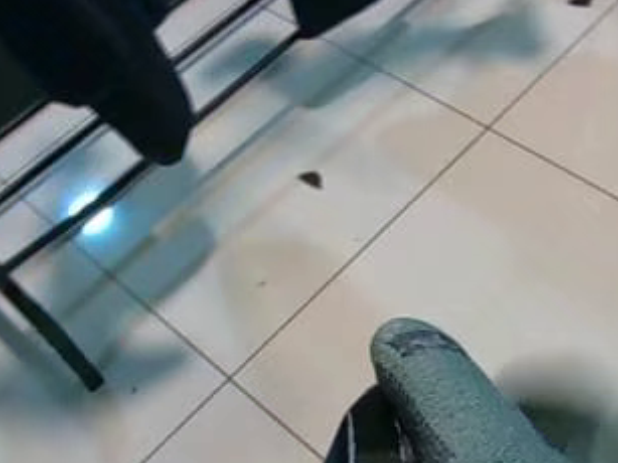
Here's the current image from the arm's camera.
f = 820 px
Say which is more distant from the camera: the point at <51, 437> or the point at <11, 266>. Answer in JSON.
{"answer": "point at <11, 266>"}

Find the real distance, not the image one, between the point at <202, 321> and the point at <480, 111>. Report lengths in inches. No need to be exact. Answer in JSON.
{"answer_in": 21}

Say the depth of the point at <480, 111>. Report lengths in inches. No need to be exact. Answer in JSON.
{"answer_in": 51}

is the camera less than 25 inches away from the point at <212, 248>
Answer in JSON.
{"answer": false}

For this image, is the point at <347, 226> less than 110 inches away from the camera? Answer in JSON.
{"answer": true}

